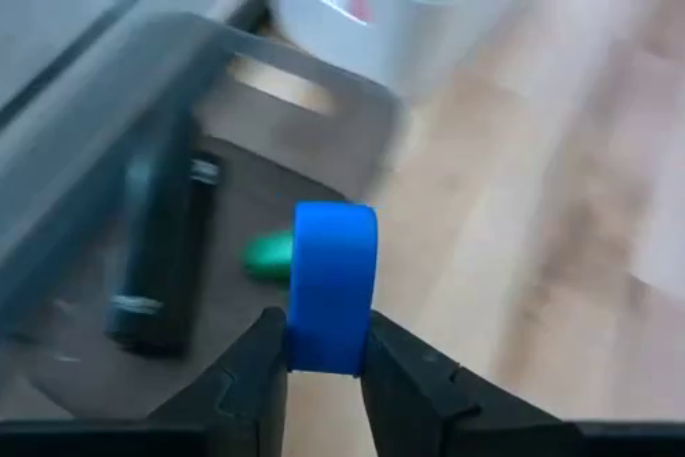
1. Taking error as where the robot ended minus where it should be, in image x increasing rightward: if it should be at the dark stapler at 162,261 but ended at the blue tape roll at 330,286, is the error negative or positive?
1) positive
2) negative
1
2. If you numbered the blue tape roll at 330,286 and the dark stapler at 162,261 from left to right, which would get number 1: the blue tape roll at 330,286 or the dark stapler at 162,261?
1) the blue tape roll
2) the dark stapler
2
